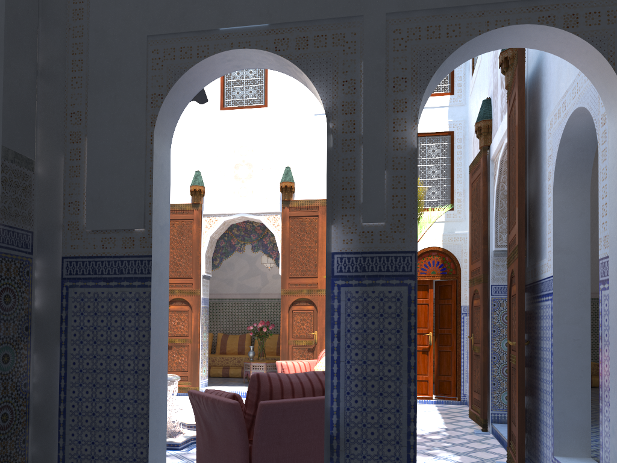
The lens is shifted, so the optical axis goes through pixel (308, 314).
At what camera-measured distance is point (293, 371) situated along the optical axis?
5.60m

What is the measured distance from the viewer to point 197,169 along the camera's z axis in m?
7.00

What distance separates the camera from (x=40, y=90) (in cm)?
223

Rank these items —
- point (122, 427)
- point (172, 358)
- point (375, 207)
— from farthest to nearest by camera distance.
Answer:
point (172, 358), point (122, 427), point (375, 207)

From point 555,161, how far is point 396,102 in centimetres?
120

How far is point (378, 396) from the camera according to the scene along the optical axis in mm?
1935

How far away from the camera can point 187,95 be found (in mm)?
2051

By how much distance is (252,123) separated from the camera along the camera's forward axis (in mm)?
6879

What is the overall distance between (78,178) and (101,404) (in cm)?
93

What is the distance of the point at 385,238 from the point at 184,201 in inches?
219

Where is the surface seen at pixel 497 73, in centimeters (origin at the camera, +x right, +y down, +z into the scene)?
(157, -200, 439)

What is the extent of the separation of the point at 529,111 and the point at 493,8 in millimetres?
1581

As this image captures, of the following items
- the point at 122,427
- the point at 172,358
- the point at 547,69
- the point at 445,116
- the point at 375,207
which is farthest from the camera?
the point at 172,358

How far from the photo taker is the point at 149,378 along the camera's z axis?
209 centimetres

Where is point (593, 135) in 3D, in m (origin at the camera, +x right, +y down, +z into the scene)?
(1.40, -0.88, 2.58)

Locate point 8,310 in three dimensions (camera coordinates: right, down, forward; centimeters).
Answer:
(-117, -2, 207)

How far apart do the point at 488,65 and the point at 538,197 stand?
2.44 m

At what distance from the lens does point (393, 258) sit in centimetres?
194

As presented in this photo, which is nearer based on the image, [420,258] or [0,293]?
[0,293]

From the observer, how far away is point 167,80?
2.11 meters

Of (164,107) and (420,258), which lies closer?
(164,107)

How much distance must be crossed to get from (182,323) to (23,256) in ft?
15.8

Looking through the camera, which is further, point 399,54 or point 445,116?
point 445,116
